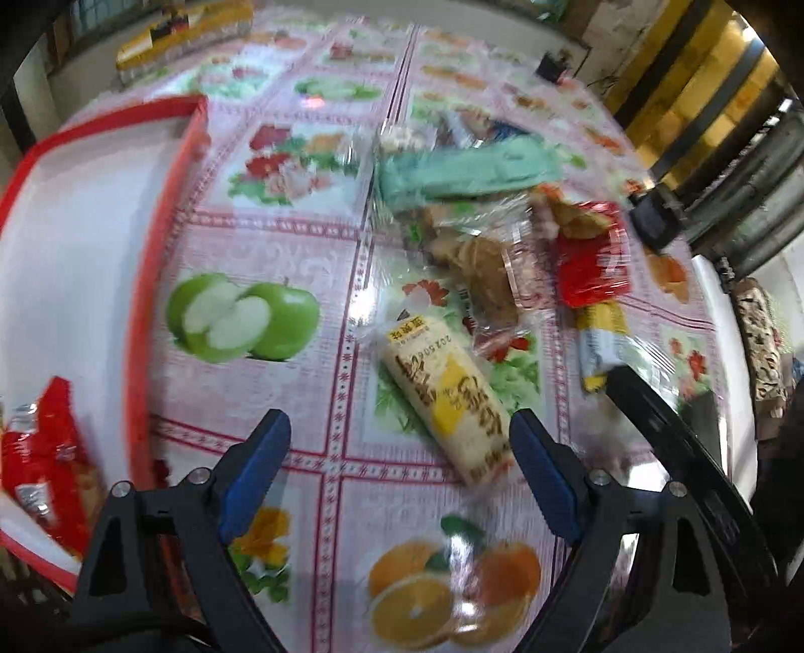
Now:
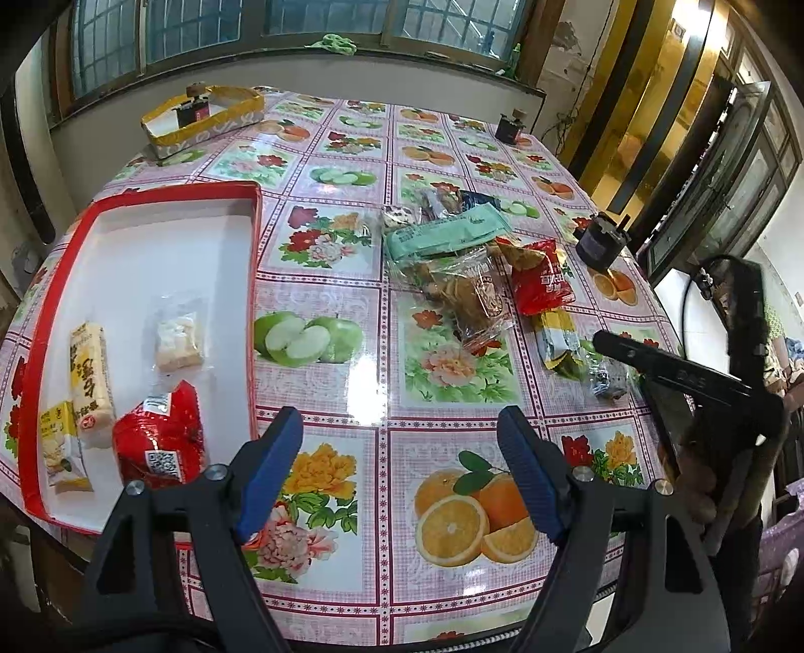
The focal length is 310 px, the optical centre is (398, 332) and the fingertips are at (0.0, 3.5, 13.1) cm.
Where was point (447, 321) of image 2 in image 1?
[455, 301]
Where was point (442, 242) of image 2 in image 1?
[461, 180]
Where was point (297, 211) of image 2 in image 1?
[266, 130]
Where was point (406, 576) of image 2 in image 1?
out of view
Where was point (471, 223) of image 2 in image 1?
[505, 159]
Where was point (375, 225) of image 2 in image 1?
[367, 149]
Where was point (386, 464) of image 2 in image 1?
[333, 527]
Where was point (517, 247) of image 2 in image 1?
[570, 205]
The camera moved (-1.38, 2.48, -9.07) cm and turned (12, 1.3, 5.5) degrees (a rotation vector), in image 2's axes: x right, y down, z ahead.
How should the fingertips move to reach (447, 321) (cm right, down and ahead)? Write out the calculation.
Same point in image 1: (455, 301)
Lens distortion: small
With the camera's turn undone = (455, 301) rotated by (-12, -1.3, -5.5) degrees = (448, 361)
Shift in y = 361 - 321 = 40 px
Pixels from centre = 361 - 332 = 29 px
Depth = (focal length * move down - pixels from centre * move ahead) / shift = (310 * 2.48 - 29 * (-9.07)) / 40 = (768.8 - (-263.03)) / 40 = 1031.83 / 40 = 25.8 cm
Right of the camera = (x - centre x) * depth / focal length = (447 - 398) * 25.8 / 310 = 4.1 cm
Down from the camera = (y - centre y) * depth / focal length = (321 - 332) * 25.8 / 310 = -0.9 cm
From the fingertips = (right, down, depth) - fingertips = (4.1, -0.9, 25.8) - (0.0, 3.5, 13.1) = (4.1, -4.4, 12.7) cm
Would the fingertips close on that exact spot? no
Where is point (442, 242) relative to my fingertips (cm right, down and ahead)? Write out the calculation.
Same point in image 1: (461, 180)
Lens distortion: too large to triangulate
Depth by eye: about 27.8 cm
Right of the camera: about 4.1 cm
Down from the camera: about -8.3 cm
From the fingertips = (right, down, depth) - fingertips = (4.1, -8.3, 27.8) - (0.0, 3.5, 13.1) = (4.1, -11.8, 14.7) cm
Would the fingertips close on that exact spot? no
